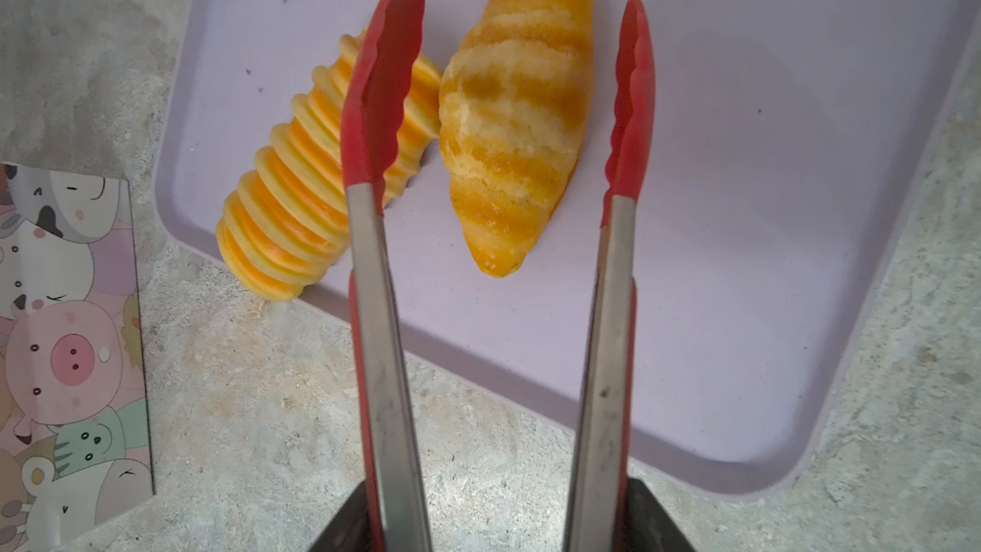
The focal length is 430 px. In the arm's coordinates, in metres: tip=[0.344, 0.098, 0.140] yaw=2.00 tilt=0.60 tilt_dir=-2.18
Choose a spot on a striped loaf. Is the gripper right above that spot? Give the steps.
Striped loaf: at (518, 108)
Going straight down, the gripper lands at: (575, 379)
Gap right in the image ≈ -0.014 m
Gap up in the image ≈ 0.107 m
Image right, in the arm's axes = (cos(yaw), sin(yaw)) = (cos(2.00), sin(2.00)) = (-0.416, 0.909)
Image up, in the arm's axes = (-sin(yaw), cos(yaw)) = (-0.909, -0.416)
Move = gap right · image right + gap up · image up = -0.014 · (-0.416, 0.909) + 0.107 · (-0.909, -0.416) = (-0.091, -0.057) m
Goal = tip + move = (0.344, 0.098) + (-0.091, -0.057) = (0.253, 0.041) m
Distance to move = √((-0.091)² + (-0.057)²) = 0.107 m
Lined up (within 0.02 m)? 0.107 ≥ 0.02, so no
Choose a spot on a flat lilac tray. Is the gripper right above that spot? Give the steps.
Flat lilac tray: at (772, 176)
Going straight down, the gripper lands at: (575, 379)
Gap right in the image ≈ 0.084 m
Gap up in the image ≈ 0.085 m
Image right, in the arm's axes = (cos(yaw), sin(yaw)) = (cos(2.00), sin(2.00)) = (-0.416, 0.909)
Image up, in the arm's axes = (-sin(yaw), cos(yaw)) = (-0.909, -0.416)
Move = gap right · image right + gap up · image up = 0.084 · (-0.416, 0.909) + 0.085 · (-0.909, -0.416) = (-0.112, 0.041) m
Goal = tip + move = (0.344, 0.098) + (-0.112, 0.041) = (0.232, 0.139) m
Distance to move = √((-0.112)² + 0.041²) = 0.119 m
Lined up (within 0.02 m)? 0.119 ≥ 0.02, so no
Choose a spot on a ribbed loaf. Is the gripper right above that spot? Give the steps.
Ribbed loaf: at (310, 182)
Going straight down, the gripper lands at: (575, 379)
Gap right in the image ≈ -0.115 m
Gap up in the image ≈ 0.088 m
Image right, in the arm's axes = (cos(yaw), sin(yaw)) = (cos(2.00), sin(2.00)) = (-0.416, 0.909)
Image up, in the arm's axes = (-sin(yaw), cos(yaw)) = (-0.909, -0.416)
Move = gap right · image right + gap up · image up = -0.115 · (-0.416, 0.909) + 0.088 · (-0.909, -0.416) = (-0.032, -0.141) m
Goal = tip + move = (0.344, 0.098) + (-0.032, -0.141) = (0.312, -0.043) m
Distance to move = √((-0.032)² + (-0.141)²) = 0.145 m
Lined up (within 0.02 m)? 0.145 ≥ 0.02, so no
